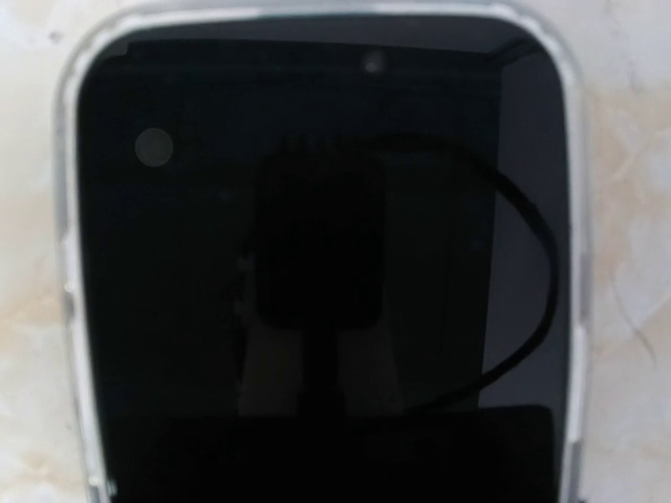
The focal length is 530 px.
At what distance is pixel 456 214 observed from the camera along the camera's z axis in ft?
0.321

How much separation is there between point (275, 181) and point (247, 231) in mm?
10

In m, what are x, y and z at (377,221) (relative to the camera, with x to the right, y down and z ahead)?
(0.009, -0.006, 0.098)

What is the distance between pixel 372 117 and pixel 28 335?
3.09 inches

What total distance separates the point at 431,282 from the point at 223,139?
47 millimetres

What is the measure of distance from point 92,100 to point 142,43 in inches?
0.58

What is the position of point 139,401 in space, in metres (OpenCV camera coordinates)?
(-0.036, 0.028, 0.095)

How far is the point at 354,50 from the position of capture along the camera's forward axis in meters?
0.096

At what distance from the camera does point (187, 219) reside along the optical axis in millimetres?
98

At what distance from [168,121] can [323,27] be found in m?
0.034

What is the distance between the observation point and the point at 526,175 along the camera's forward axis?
97mm

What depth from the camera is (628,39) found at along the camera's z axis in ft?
0.318

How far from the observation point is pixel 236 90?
0.097 m

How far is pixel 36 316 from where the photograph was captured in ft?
0.315

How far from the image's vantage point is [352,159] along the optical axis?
0.097 meters

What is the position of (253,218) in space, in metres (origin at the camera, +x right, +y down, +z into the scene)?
(-0.014, -0.006, 0.098)

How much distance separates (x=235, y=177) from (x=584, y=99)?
6.9 cm

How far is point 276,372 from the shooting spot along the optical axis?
0.310ft
